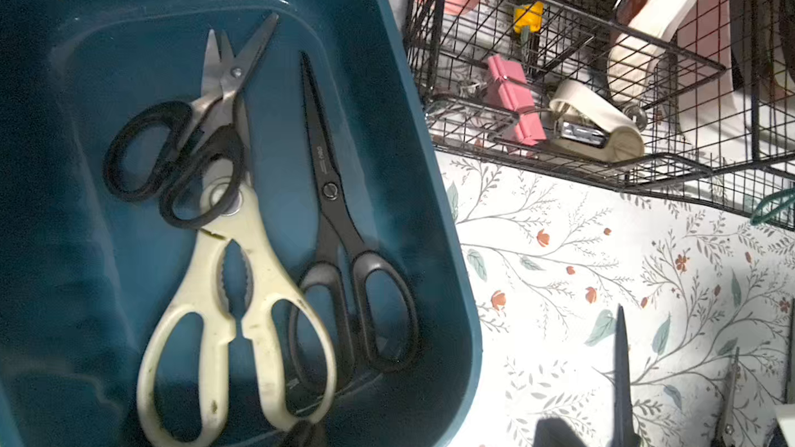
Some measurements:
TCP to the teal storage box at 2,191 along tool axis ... 0.066 m
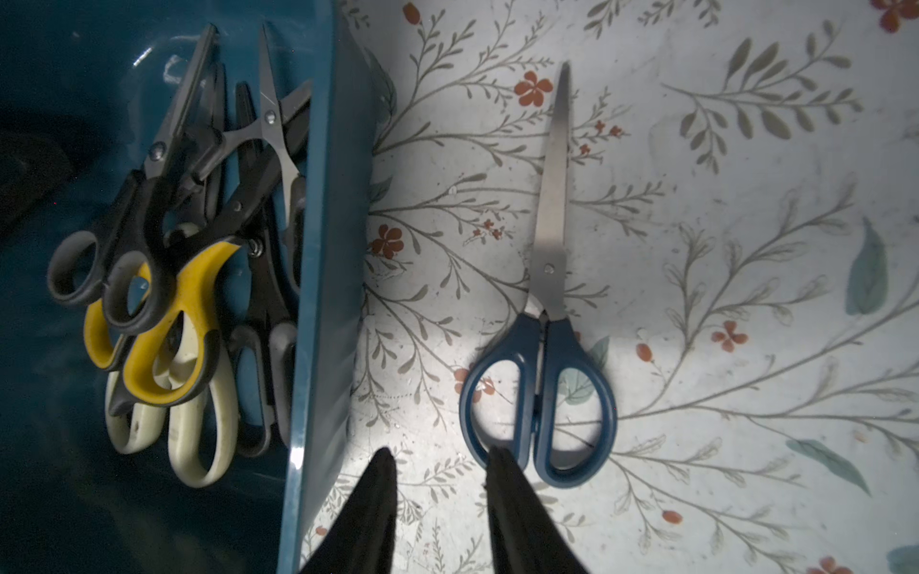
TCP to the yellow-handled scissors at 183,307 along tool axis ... 0.068 m
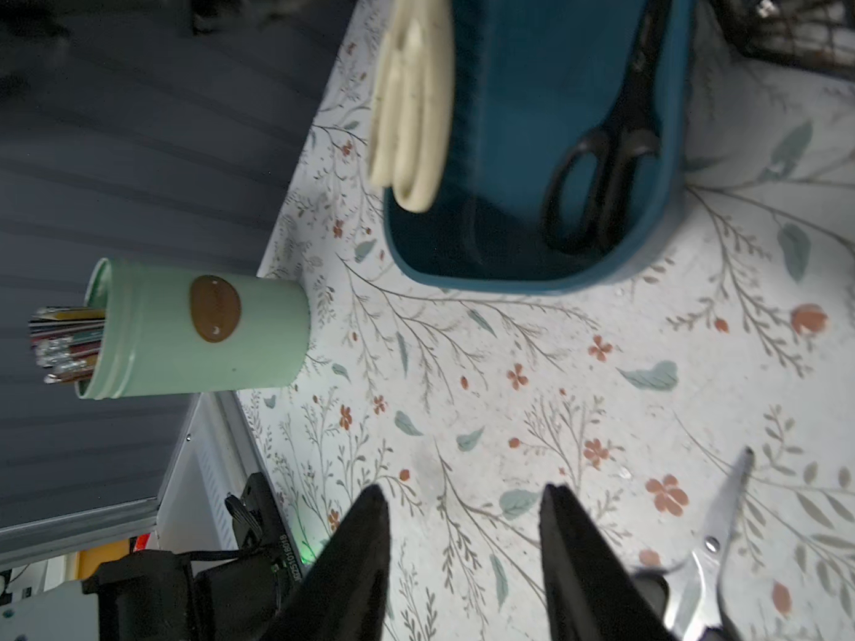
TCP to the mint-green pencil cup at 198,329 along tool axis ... 0.214 m
